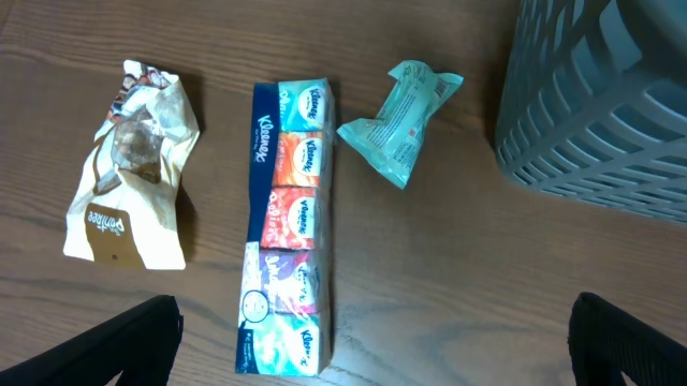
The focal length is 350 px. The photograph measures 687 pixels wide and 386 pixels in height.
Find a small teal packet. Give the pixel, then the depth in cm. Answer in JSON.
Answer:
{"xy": [399, 118], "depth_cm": 33.3}

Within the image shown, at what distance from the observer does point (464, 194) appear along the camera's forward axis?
354 mm

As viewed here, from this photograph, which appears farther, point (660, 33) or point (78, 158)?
point (78, 158)

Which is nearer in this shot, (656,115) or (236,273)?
(656,115)

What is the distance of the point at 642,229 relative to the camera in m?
0.33

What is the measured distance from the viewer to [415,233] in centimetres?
35.2

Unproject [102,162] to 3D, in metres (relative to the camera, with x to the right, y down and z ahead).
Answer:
(-0.267, -0.034, 0.378)

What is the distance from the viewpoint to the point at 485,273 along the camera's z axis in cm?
33.9

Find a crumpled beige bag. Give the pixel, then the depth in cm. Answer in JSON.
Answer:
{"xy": [135, 171], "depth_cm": 35.2}

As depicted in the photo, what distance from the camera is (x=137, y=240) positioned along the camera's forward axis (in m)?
0.34

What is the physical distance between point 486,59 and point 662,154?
0.835 ft

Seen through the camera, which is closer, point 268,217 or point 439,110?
point 268,217

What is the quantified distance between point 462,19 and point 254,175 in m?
0.29

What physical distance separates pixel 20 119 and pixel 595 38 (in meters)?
0.57

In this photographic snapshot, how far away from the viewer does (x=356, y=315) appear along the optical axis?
34.3 cm

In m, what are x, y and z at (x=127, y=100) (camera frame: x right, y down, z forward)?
(-0.245, -0.105, 0.386)

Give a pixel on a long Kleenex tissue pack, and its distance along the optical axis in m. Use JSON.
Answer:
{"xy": [287, 224], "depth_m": 0.303}

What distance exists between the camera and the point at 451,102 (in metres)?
0.37

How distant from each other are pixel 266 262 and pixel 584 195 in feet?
0.88

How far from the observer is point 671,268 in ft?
1.06
